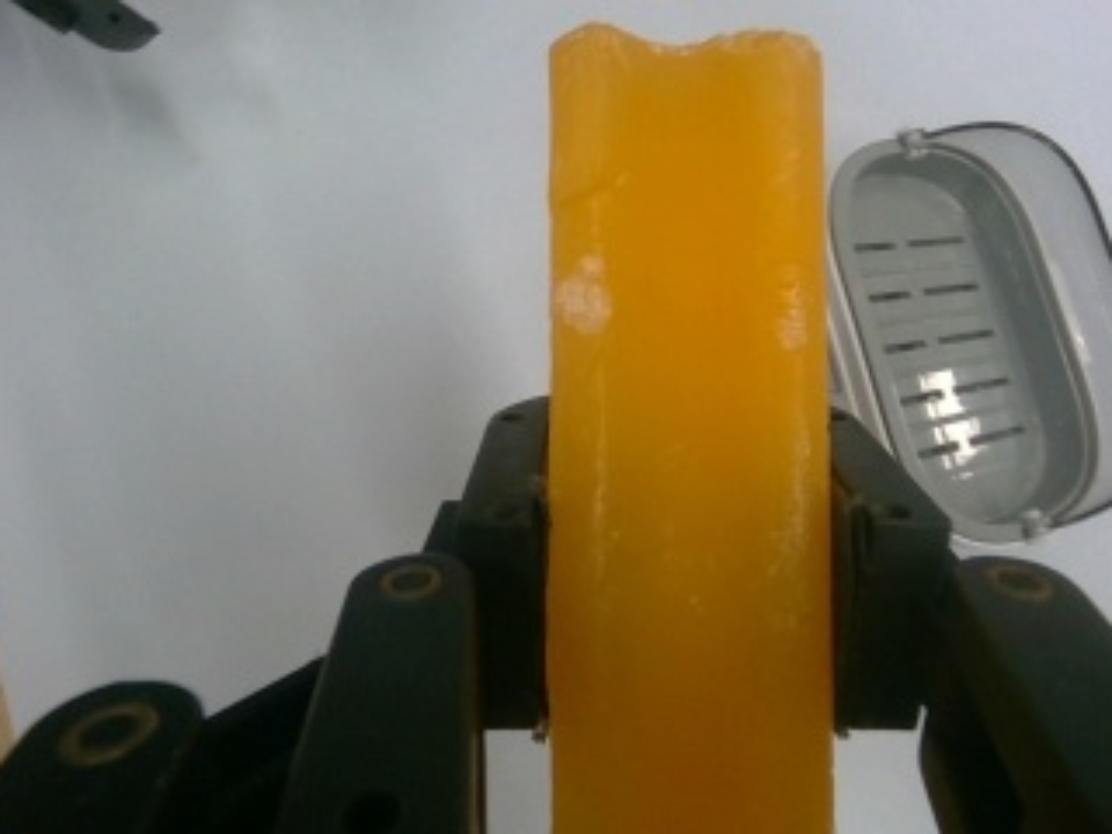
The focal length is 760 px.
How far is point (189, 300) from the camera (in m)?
0.24
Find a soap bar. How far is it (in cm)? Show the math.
Location: (689, 408)
Endpoints: (550, 429), (825, 429)
Size in pixels = 825 - 550 = 275 px
Physical size ≈ 3.0 cm
Distance = focal length · physical size / size in pixels = 760 · 3.0 / 275 = 8.3 cm
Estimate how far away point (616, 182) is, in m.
0.08
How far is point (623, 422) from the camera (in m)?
0.08
